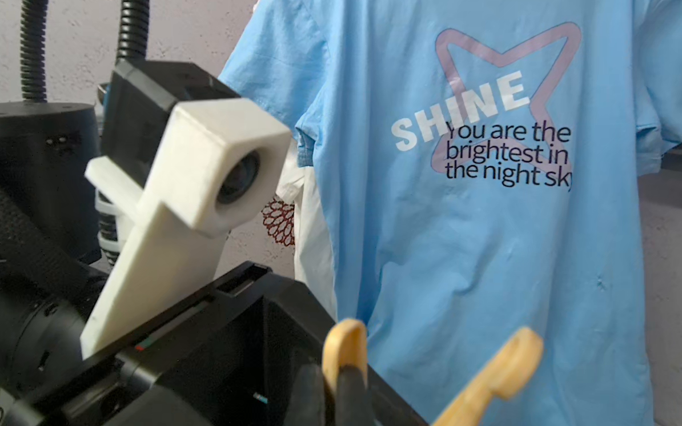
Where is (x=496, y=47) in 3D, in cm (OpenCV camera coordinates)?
(15.4, -15.4, 37.0)

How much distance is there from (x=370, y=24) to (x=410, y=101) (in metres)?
0.084

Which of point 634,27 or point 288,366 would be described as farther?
point 634,27

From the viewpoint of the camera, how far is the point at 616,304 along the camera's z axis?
0.409 metres

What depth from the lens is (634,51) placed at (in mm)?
348

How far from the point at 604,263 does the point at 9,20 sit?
0.810 m

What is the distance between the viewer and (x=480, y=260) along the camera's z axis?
43.2 centimetres

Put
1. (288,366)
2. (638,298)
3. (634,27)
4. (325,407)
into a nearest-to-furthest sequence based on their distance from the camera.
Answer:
1. (325,407)
2. (288,366)
3. (634,27)
4. (638,298)

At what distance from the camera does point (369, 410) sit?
8.4 cm

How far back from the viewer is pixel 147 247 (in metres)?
0.114

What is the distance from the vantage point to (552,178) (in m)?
0.387

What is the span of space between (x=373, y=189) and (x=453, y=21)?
0.183m

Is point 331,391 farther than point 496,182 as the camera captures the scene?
No

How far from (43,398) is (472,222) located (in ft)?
1.303

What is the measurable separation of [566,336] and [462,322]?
0.109 meters

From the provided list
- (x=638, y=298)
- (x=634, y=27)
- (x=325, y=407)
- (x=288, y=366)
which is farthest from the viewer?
(x=638, y=298)

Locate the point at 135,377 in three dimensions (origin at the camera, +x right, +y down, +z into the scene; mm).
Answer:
(-62, 45, 118)

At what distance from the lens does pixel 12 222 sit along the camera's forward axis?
11.9cm

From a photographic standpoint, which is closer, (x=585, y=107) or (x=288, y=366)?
(x=288, y=366)

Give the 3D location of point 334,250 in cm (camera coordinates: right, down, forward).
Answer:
(-0.8, 3.6, 41.8)

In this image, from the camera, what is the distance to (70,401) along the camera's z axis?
0.111m

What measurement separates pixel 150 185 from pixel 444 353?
416mm

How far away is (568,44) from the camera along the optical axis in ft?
1.174
